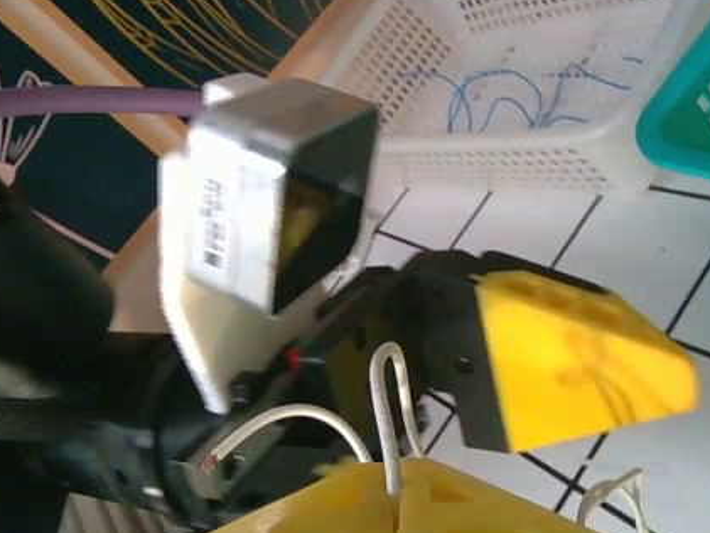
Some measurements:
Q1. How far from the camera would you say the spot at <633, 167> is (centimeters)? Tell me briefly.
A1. The spot at <633, 167> has a depth from the camera of 40.8 centimeters.

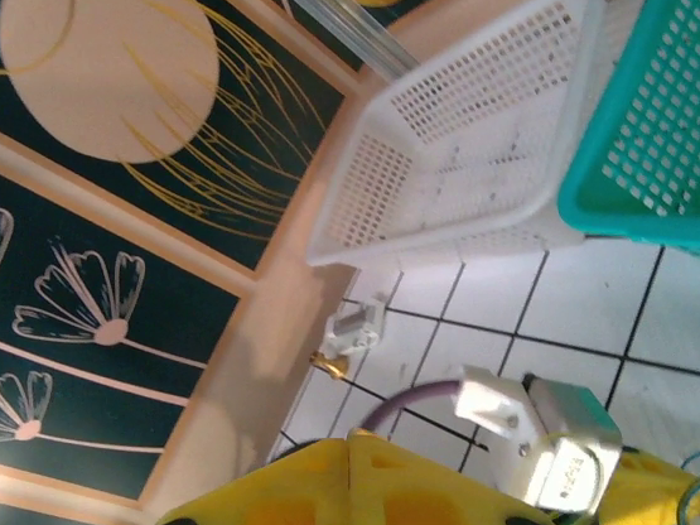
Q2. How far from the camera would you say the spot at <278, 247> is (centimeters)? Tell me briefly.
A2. The spot at <278, 247> has a depth from the camera of 73.8 centimeters.

